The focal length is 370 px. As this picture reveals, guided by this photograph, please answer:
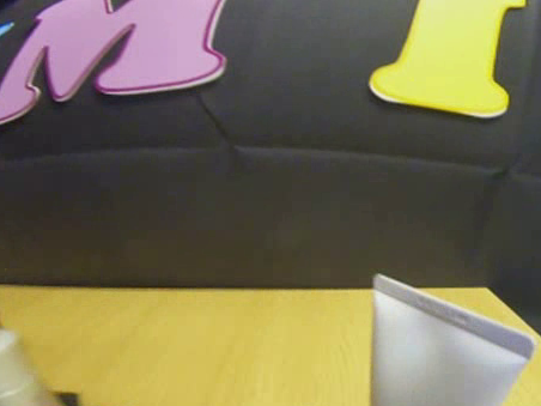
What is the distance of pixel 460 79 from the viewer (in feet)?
1.184

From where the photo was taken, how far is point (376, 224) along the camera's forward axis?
17.04 inches

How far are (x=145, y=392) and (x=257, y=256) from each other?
0.244m

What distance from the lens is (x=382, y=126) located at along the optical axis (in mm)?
392

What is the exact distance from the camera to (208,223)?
453 millimetres

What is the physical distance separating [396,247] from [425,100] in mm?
218

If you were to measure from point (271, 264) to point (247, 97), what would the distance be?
0.241 metres

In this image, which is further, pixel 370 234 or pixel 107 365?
pixel 370 234

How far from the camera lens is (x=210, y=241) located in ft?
1.514

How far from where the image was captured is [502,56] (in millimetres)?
344

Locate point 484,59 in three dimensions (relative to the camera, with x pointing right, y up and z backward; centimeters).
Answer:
(21.9, 22.0, -34.8)

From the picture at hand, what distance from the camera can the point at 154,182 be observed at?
0.442 m

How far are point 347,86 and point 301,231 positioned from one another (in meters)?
0.206

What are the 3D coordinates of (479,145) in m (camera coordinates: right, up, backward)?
(0.237, 0.093, -0.382)

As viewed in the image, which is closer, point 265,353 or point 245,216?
point 265,353

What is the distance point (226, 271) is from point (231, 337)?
0.129m

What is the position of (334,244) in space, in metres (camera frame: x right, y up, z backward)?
(0.081, -0.061, -0.448)

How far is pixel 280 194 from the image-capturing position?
17.01 inches

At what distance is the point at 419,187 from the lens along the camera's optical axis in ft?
1.345

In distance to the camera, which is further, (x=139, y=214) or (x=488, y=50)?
(x=139, y=214)

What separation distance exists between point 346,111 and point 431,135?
103mm
